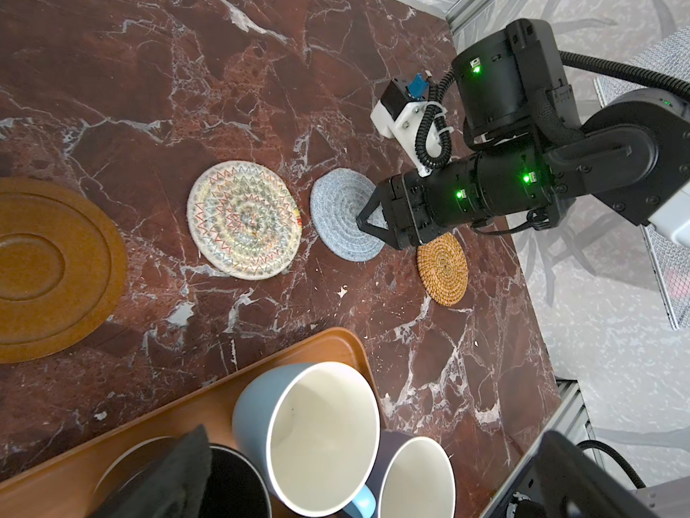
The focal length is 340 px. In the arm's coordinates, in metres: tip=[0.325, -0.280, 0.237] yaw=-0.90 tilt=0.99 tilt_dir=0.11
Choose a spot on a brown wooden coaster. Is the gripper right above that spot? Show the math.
Brown wooden coaster: at (5, 269)
Where the gripper would land: (183, 407)
Offset right in the image: about -0.112 m
Offset up in the image: about 0.080 m
Image right, in the arm's axes = (cos(yaw), sin(yaw)) = (cos(-0.90), sin(-0.90)) = (0.622, -0.783)
Image up, in the arm's axes = (-sin(yaw), cos(yaw)) = (0.783, 0.622)
Move = offset right * image right + offset up * image up = -0.112 * (0.622, -0.783) + 0.080 * (0.783, 0.622) = (-0.007, 0.137) m
Goal = tip + move = (0.325, -0.280) + (-0.007, 0.137) = (0.318, -0.143) m
Distance to move = sqrt((-0.007)^2 + 0.137^2) = 0.137 m
Lined up (within 0.02 m)? 0.137 >= 0.02, so no
